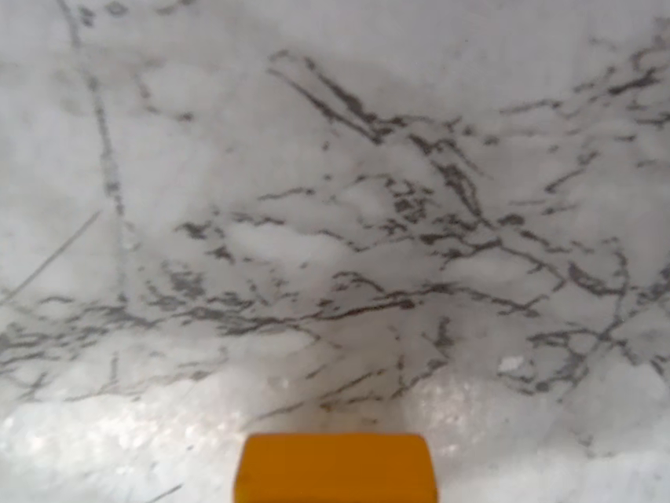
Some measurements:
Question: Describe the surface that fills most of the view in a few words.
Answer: White and grey marble-look surface

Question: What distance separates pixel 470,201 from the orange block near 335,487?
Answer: 4.9 cm

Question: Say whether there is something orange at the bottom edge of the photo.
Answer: Yes, there is something orange at the bottom edge.

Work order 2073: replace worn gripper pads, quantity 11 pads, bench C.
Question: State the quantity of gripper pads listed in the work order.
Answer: The work order lists 11 pads.

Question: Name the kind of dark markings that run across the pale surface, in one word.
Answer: Veins

